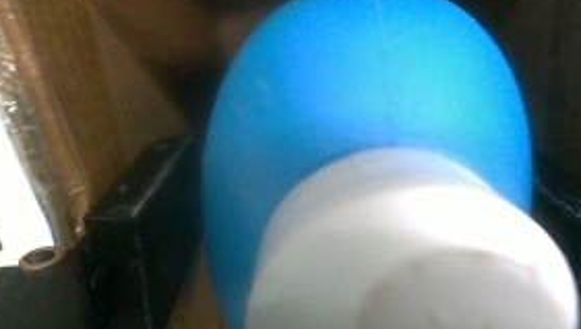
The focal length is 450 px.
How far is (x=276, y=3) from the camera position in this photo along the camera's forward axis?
0.210m

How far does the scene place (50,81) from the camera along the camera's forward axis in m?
0.059

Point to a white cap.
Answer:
[412,284]

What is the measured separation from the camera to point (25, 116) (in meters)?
0.056

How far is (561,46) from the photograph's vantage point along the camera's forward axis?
0.256 feet

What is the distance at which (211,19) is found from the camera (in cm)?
19.5

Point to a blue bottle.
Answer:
[371,98]

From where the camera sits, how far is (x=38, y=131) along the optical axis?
5.8 centimetres

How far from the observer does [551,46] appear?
0.267 ft
